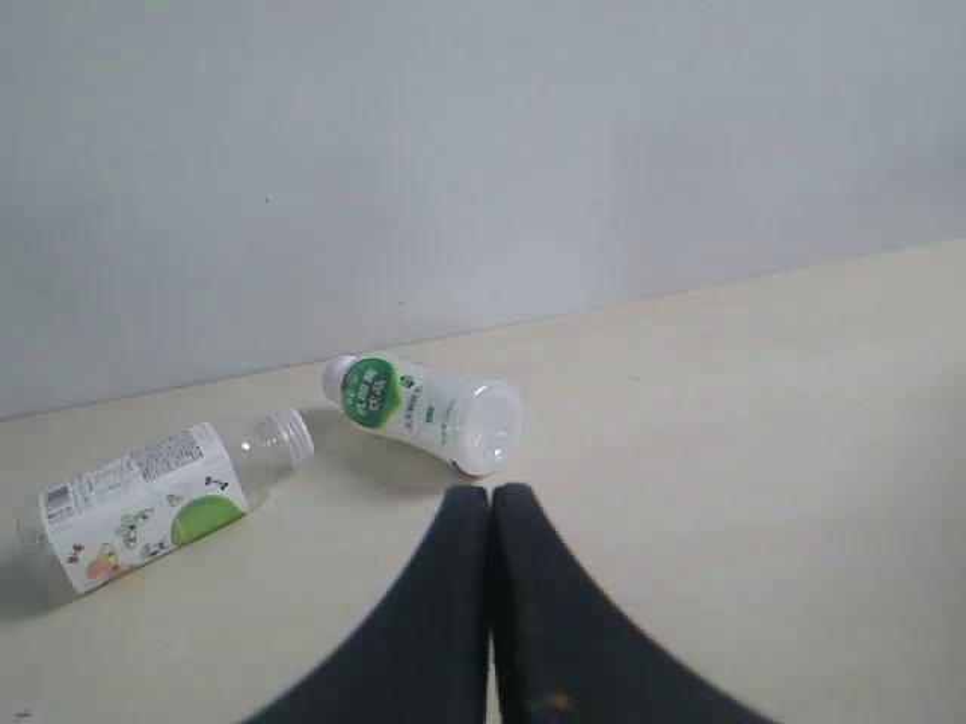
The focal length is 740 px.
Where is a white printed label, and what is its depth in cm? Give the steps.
Pixel: (153, 501)
Opposite edges: (120, 457), (163, 553)
Span in pixels = √((163 − 120)² + (553 − 457)²) = 105 px
Physical span ≈ 6.8 cm
Depth = focal length × physical span / span in pixels = 740 × 6.8 / 105 = 47.9 cm
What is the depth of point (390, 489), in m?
0.509
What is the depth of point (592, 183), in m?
0.643
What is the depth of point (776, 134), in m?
0.624
